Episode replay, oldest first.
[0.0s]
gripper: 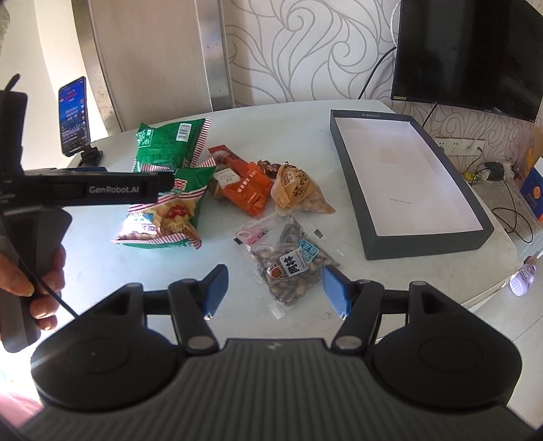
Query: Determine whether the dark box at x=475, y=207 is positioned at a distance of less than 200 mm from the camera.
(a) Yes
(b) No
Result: (b)
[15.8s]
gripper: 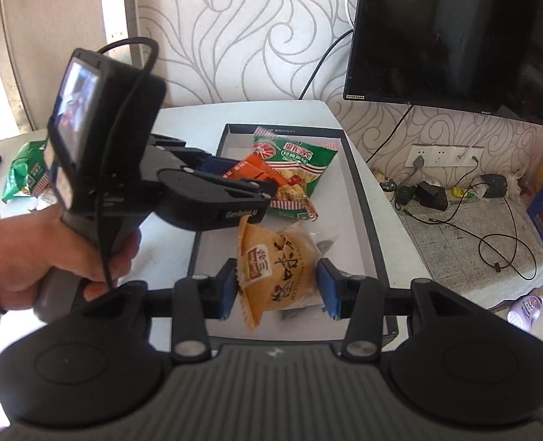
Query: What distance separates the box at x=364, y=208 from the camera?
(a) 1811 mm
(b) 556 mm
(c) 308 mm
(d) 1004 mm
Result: (c)
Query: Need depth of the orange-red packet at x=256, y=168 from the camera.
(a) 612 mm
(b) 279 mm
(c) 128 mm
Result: (b)
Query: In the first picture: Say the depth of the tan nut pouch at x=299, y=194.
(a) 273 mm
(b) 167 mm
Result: (a)
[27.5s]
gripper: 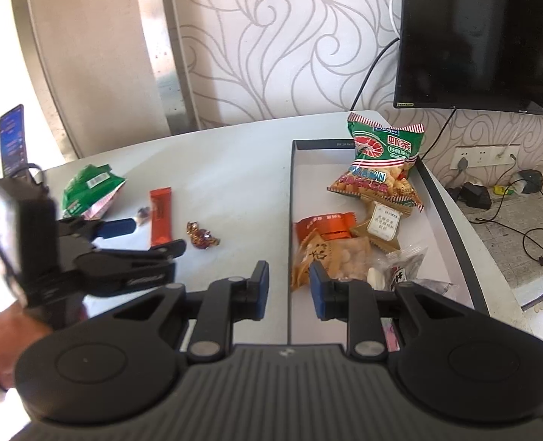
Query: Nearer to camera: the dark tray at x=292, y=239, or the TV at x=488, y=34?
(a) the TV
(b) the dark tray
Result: (b)
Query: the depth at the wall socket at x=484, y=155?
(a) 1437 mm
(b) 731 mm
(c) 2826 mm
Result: (b)
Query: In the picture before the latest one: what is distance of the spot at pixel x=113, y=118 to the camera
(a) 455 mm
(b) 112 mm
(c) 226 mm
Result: (b)
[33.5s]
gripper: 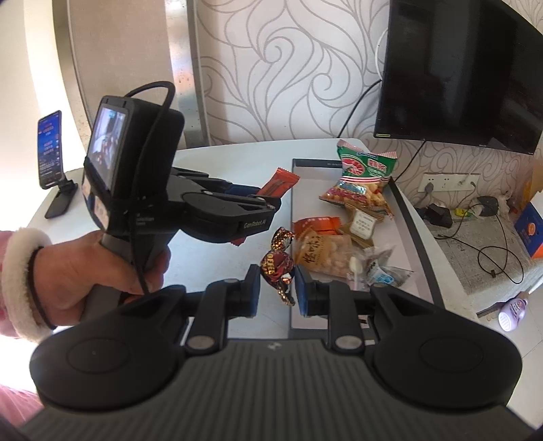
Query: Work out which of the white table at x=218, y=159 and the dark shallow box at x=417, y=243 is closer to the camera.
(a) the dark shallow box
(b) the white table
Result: (a)
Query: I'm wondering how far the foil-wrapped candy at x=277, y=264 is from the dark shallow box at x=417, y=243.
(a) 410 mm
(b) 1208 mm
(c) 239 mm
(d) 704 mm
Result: (c)
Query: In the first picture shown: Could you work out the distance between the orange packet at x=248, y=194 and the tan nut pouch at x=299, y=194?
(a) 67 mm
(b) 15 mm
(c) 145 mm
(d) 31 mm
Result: (a)
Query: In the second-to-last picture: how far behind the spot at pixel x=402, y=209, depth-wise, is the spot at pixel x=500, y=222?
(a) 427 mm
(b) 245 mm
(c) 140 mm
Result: (a)
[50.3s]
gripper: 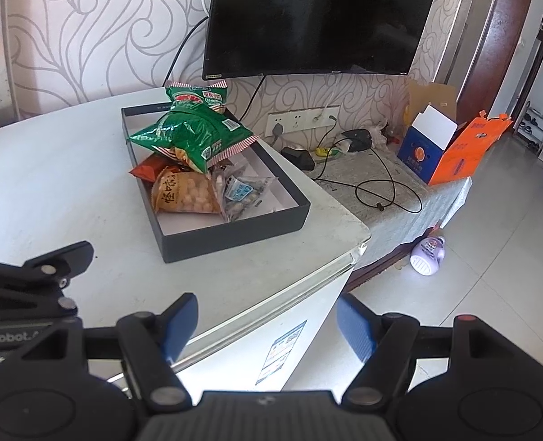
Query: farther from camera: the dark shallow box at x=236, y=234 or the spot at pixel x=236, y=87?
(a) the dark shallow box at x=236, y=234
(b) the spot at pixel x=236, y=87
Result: (b)
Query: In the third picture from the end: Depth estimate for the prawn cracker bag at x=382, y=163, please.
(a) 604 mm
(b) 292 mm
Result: (b)
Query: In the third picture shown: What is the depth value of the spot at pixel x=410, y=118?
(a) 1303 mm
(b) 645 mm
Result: (b)
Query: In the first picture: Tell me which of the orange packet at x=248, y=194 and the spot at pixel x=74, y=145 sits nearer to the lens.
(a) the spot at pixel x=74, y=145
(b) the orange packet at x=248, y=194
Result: (b)
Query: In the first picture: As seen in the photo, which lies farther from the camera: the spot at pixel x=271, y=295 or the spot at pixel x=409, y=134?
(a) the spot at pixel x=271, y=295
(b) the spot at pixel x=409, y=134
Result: (b)
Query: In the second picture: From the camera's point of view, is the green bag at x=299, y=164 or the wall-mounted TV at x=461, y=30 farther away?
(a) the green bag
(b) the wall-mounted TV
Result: (b)
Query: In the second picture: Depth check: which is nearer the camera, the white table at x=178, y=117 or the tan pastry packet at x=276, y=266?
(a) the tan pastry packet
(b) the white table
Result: (a)
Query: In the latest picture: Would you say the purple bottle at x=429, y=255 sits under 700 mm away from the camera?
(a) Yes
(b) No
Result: (b)
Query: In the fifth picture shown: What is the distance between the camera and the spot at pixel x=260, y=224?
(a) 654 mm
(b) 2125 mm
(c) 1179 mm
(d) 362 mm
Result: (d)
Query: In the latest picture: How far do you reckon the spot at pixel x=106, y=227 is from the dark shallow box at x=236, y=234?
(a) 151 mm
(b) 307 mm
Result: (a)
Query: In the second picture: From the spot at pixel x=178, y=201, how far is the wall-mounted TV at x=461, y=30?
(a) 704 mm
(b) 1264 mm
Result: (a)
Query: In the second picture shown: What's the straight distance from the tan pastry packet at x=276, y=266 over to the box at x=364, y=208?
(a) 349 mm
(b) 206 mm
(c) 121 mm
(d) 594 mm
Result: (b)
